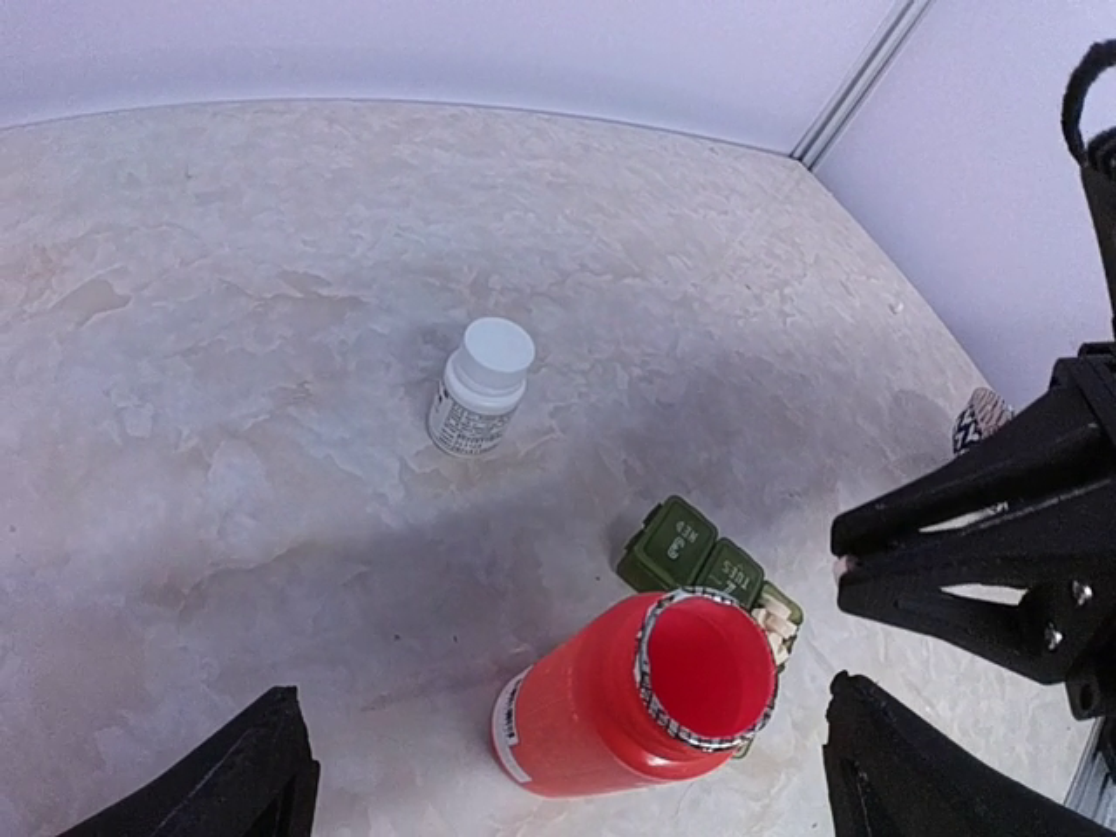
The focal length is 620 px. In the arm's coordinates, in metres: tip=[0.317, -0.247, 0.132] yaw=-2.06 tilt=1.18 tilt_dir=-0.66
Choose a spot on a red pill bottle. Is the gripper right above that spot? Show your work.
Red pill bottle: pixel (649, 698)
Going straight down, the gripper lands at: (427, 782)
Offset right in the image: about 0.030 m
Offset up in the image: about 0.012 m
Image right, in the arm's axes = (cos(yaw), sin(yaw)) = (cos(-2.06), sin(-2.06)) = (-0.470, -0.883)
Image up, in the arm's axes = (-sin(yaw), cos(yaw)) = (0.883, -0.470)
Move = offset right * image right + offset up * image up = 0.030 * (-0.470, -0.883) + 0.012 * (0.883, -0.470) = (-0.004, -0.032) m
New position = tip + move = (0.317, -0.247) + (-0.004, -0.032) = (0.313, -0.279) m
Distance to move = sqrt((-0.004)^2 + (-0.032)^2) = 0.032 m
Lined up (within 0.02 m)? 0.032 >= 0.02, so no
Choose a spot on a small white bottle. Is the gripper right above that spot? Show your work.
Small white bottle: pixel (482, 387)
Going straight down, the gripper lands at: (427, 782)
Offset right in the image: about -0.002 m
Offset up in the image: about 0.137 m
Image right, in the arm's axes = (cos(yaw), sin(yaw)) = (cos(-2.06), sin(-2.06)) = (-0.470, -0.883)
Image up, in the arm's axes = (-sin(yaw), cos(yaw)) = (0.883, -0.470)
Move = offset right * image right + offset up * image up = -0.002 * (-0.470, -0.883) + 0.137 * (0.883, -0.470) = (0.122, -0.063) m
New position = tip + move = (0.317, -0.247) + (0.122, -0.063) = (0.439, -0.310) m
Distance to move = sqrt(0.122^2 + (-0.063)^2) = 0.137 m
Lined up (within 0.02 m)? 0.137 >= 0.02, so no
